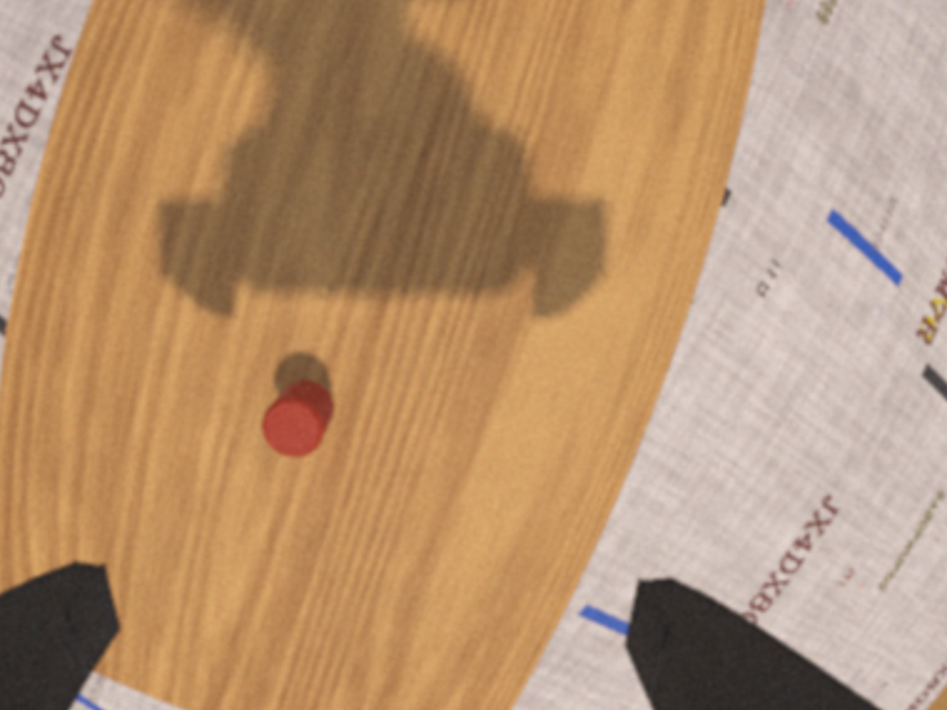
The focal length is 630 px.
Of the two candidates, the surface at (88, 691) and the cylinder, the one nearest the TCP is the cylinder.
